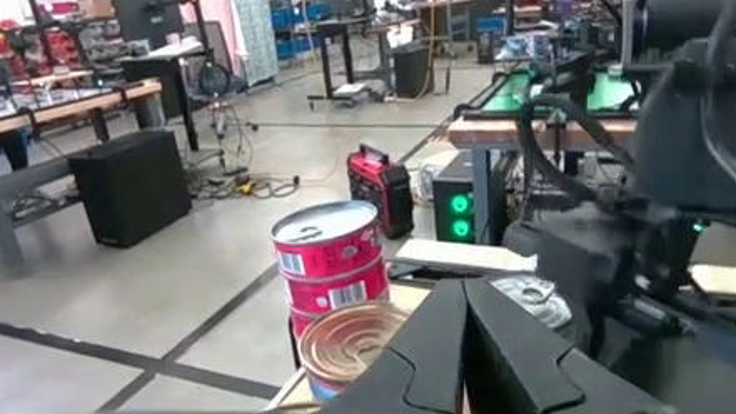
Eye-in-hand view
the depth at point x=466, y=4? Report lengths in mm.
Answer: 5392 mm.
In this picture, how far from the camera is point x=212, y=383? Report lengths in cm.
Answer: 206.2 cm.
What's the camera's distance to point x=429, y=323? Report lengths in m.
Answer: 0.082 m.
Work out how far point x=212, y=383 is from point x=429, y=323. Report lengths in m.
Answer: 2.160 m.
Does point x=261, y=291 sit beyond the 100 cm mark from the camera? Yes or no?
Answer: Yes.
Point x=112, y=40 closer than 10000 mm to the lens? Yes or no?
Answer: Yes.
